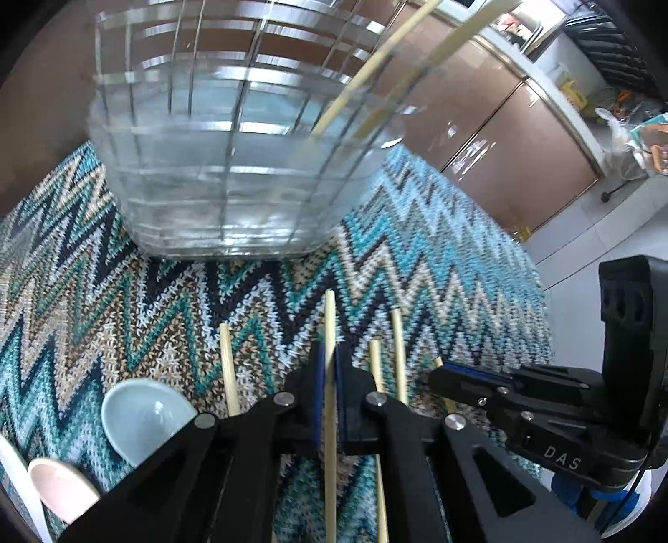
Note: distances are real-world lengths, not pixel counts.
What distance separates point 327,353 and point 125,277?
0.122m

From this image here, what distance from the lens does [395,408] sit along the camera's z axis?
0.073 meters

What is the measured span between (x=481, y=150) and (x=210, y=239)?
0.924 meters

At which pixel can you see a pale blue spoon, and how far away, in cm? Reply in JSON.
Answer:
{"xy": [142, 418], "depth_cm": 7.7}

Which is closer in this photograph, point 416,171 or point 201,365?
point 201,365

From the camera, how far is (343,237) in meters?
0.185

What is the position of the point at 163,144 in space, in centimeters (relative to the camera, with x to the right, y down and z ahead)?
(-5.5, -4.5, 6.2)

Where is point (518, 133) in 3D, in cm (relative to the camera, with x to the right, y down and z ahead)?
(62.2, -48.8, 56.8)

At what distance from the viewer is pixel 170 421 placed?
82mm

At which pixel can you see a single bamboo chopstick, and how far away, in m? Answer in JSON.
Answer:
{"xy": [330, 318], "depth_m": 0.139}

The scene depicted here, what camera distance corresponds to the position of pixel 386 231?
0.679 feet

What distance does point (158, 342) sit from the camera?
10.9cm

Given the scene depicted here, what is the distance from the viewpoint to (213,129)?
2.53 inches

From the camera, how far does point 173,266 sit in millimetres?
128

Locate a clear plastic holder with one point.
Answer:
[234,167]

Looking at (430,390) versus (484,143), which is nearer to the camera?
(430,390)

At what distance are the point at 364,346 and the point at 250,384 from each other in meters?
0.073

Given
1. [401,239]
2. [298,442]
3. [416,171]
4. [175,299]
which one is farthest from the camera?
[416,171]

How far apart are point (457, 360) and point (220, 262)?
184 mm

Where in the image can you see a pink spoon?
(59, 489)

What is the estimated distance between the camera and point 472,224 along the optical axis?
28.1 centimetres
